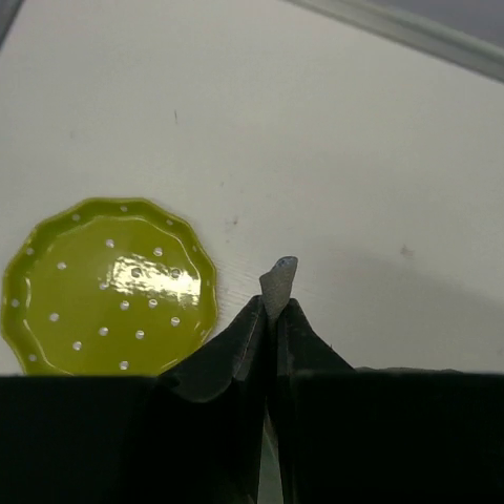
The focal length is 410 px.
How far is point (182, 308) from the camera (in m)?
0.405
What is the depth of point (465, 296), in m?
0.461
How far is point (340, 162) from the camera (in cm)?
46.6
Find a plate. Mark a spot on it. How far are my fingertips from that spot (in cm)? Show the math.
Where the fingertips would meet: pixel (275, 305), depth: about 14.9 cm
Plate: pixel (109, 284), depth: about 39.8 cm
Forward = object depth - fingertip depth = 39.8 - 14.9 = 24.9 cm
Right of the fingertips: about -17.1 cm
Down from the fingertips: about 0.8 cm
Distance = sqrt(forward^2 + right^2 + down^2) = sqrt(24.9^2 + (-17.1)^2 + 0.8^2) = 30.2 cm
